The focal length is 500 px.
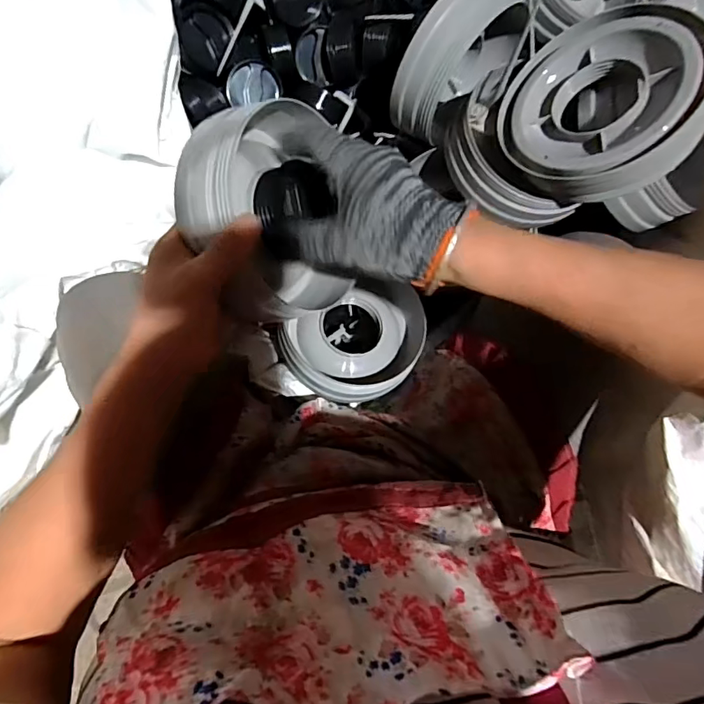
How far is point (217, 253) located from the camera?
295 millimetres

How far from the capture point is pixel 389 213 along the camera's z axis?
30.4 cm

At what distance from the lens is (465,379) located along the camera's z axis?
0.49 meters

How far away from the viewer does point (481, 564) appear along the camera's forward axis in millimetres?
260

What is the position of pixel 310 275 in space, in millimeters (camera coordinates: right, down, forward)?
(-36, -68, 432)

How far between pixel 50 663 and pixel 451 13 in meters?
0.58

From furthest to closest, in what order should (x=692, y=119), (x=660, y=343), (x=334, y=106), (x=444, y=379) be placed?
(x=334, y=106) > (x=444, y=379) > (x=692, y=119) > (x=660, y=343)

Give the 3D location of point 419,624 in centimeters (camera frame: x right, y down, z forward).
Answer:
(3.1, 12.6, 23.9)

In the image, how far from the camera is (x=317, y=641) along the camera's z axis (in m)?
0.25

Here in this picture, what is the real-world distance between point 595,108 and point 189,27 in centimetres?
45.0

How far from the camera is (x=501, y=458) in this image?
461 mm

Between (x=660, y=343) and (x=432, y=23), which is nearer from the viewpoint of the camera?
(x=660, y=343)

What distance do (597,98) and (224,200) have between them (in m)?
0.37

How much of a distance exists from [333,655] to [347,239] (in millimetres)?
225

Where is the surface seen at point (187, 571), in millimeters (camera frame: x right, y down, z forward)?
(-93, 123, 281)

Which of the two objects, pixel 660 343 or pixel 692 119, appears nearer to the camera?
pixel 660 343

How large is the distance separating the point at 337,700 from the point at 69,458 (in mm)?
209

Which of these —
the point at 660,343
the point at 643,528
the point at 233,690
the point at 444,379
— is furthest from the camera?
the point at 444,379

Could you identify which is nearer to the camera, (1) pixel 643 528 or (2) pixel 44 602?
(2) pixel 44 602

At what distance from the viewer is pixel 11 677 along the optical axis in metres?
0.27

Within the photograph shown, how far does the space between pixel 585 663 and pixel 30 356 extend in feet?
1.45

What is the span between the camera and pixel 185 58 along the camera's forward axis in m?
0.57

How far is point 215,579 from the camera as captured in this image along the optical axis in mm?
277
